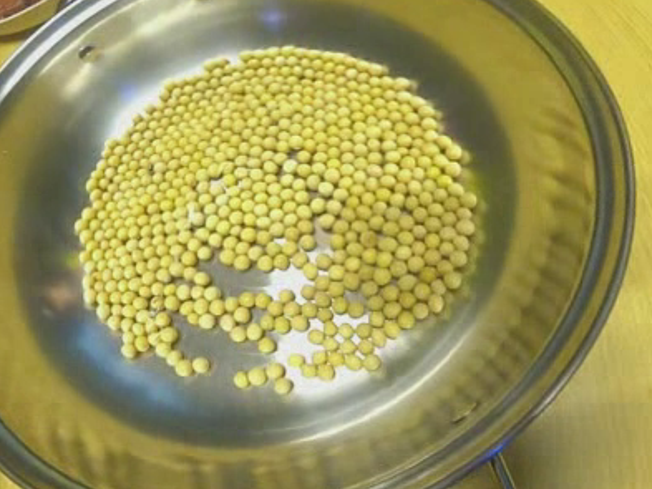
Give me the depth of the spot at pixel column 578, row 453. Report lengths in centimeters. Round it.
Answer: 17
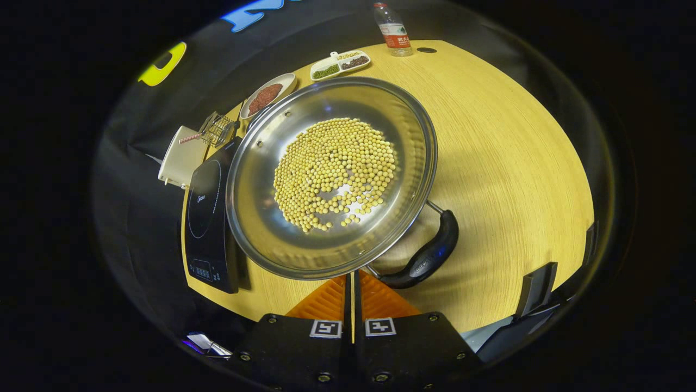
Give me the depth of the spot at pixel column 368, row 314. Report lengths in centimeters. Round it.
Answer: 8
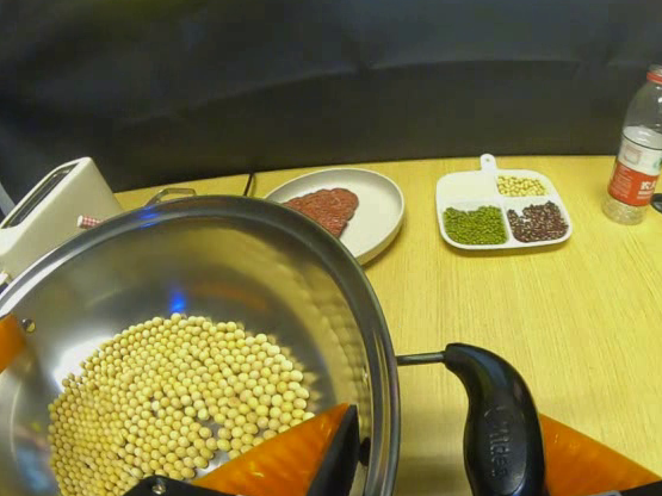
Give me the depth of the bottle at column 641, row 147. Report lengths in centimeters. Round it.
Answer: 29
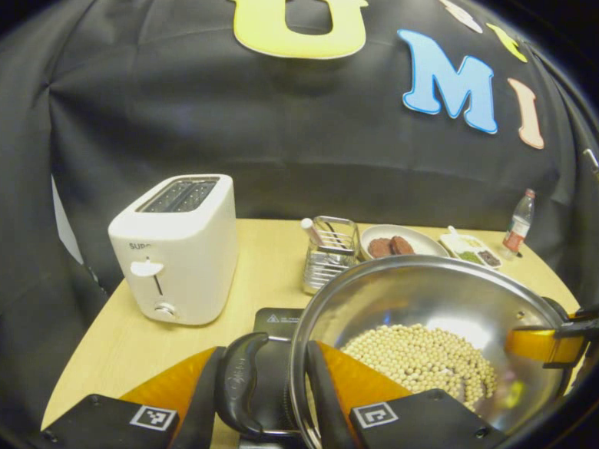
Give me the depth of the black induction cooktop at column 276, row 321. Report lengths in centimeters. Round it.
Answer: 28
